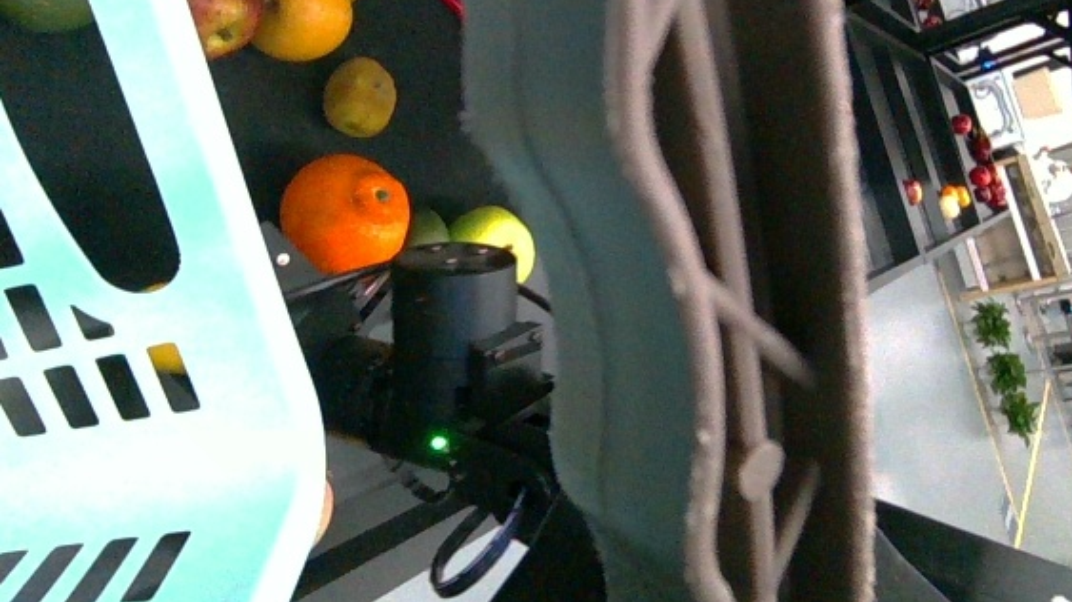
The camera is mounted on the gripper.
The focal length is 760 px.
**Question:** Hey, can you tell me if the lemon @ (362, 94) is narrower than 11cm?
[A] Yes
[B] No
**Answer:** [A]

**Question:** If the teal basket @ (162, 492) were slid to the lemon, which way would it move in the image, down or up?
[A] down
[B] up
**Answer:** [B]

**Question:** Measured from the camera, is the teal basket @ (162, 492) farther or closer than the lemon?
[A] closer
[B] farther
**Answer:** [A]

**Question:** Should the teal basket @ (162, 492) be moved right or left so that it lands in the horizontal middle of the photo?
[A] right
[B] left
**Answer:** [A]

